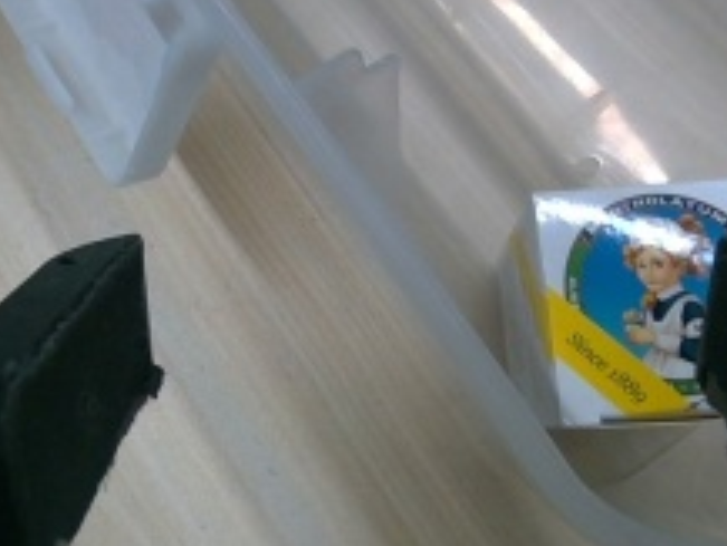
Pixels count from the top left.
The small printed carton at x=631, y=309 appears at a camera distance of 5.3 in.
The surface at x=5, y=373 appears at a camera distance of 2.5 in.
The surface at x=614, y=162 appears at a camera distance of 8.3 in.
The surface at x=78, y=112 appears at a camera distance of 6.4 in.
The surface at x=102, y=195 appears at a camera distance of 8.5 in.
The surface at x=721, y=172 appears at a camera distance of 8.2 in.
